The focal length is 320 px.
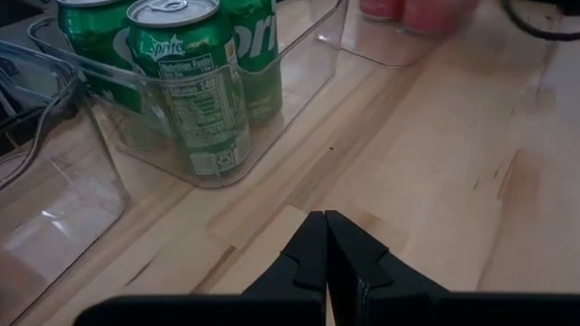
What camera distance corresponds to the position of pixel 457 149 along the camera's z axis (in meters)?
0.277

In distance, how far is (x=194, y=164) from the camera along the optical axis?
0.757ft

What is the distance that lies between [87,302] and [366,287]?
204 mm

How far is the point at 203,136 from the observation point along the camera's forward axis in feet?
0.694

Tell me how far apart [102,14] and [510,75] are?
397mm

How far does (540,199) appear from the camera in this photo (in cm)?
23.7

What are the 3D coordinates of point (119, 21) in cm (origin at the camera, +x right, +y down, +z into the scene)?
(-10.4, -8.7, 19.6)

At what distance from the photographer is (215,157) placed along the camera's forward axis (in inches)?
8.94

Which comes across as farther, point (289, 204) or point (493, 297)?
point (289, 204)

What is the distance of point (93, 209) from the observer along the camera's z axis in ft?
0.801

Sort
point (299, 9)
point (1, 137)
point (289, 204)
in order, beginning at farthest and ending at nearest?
1. point (299, 9)
2. point (1, 137)
3. point (289, 204)

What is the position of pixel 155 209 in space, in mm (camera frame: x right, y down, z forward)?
(-103, 36, 243)

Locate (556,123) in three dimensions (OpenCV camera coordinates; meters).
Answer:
(0.252, -0.038, 0.298)

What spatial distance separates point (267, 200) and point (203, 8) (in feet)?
0.450

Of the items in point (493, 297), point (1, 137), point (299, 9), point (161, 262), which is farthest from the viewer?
point (299, 9)

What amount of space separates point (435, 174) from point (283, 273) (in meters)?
0.230

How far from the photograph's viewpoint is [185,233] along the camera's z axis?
0.746ft

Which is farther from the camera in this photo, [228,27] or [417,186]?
[417,186]

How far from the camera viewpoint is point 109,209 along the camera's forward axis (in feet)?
0.799

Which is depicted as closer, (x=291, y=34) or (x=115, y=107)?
(x=115, y=107)

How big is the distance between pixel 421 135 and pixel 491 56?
18.9 cm

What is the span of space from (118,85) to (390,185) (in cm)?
20.7

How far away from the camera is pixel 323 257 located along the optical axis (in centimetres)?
7.1
